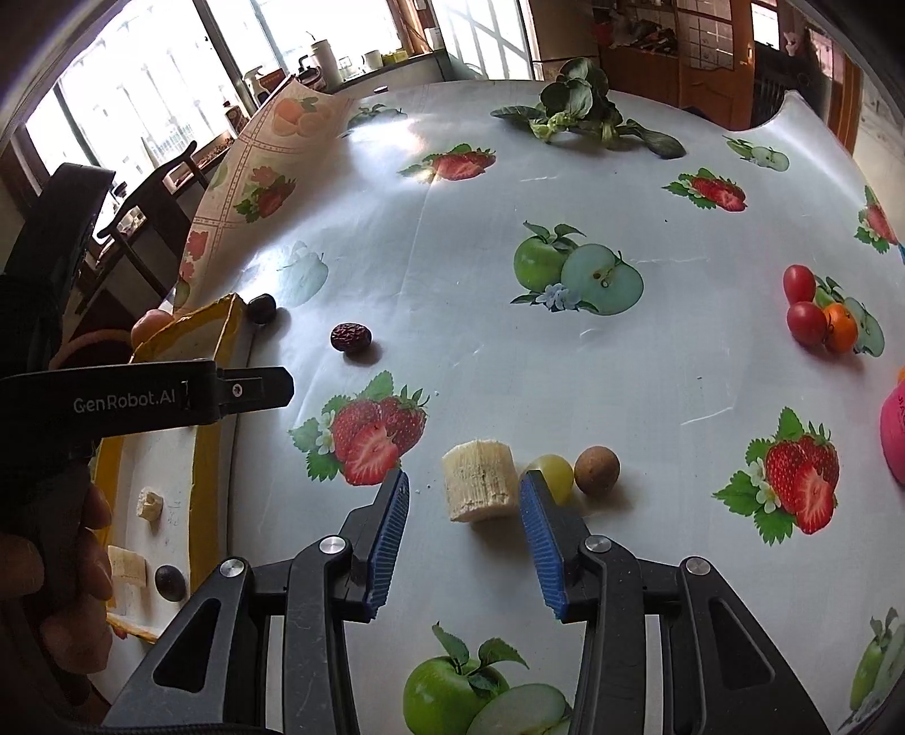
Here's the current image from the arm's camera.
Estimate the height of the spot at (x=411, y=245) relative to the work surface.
1.7 centimetres.

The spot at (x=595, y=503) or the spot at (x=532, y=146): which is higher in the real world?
The spot at (x=532, y=146).

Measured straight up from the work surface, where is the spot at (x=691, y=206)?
1.5 centimetres.

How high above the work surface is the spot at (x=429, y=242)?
1.7 centimetres.

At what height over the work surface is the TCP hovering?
4.0 centimetres.

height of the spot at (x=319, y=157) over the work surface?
7.2 centimetres.

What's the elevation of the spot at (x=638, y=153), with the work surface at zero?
2.9 centimetres.

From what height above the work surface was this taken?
16.6 centimetres.

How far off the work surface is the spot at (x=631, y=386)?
0.0 centimetres.

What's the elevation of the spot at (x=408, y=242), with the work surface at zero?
1.8 centimetres.

